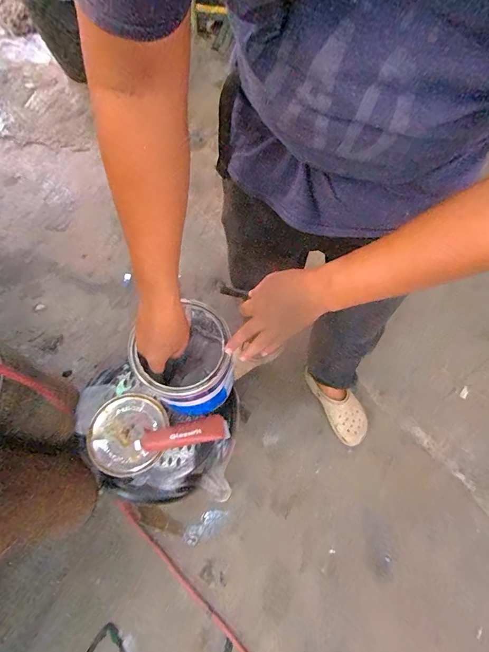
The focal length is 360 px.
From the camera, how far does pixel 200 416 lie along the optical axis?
721 millimetres

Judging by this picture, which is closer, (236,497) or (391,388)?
(236,497)

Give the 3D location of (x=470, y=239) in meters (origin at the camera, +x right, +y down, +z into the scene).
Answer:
(0.202, -0.077, 0.320)

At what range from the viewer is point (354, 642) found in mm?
1006

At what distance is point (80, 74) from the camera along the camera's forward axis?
1490mm

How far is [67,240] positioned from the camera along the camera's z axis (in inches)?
56.55

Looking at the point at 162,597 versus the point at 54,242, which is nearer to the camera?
the point at 162,597

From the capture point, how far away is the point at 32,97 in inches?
69.44

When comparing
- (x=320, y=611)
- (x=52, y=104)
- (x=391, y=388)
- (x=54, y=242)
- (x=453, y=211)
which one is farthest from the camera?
(x=52, y=104)

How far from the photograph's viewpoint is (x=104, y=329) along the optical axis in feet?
4.218

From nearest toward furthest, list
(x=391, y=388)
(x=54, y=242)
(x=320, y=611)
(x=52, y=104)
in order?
(x=320, y=611) < (x=391, y=388) < (x=54, y=242) < (x=52, y=104)

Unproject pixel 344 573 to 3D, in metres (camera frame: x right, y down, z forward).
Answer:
(0.294, 0.726, 1.051)

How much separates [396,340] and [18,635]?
1.397 metres

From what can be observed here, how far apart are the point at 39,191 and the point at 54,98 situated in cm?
61.9

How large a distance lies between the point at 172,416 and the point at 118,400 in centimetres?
11.7

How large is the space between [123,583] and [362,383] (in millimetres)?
961

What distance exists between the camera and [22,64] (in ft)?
6.045

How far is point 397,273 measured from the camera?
0.375m

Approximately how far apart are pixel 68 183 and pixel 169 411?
4.184 feet

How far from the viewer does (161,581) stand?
106.2 centimetres

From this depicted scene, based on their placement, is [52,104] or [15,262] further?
[52,104]

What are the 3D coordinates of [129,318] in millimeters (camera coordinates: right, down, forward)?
(-419, -28, 1304)

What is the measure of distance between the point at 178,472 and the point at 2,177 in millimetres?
1587
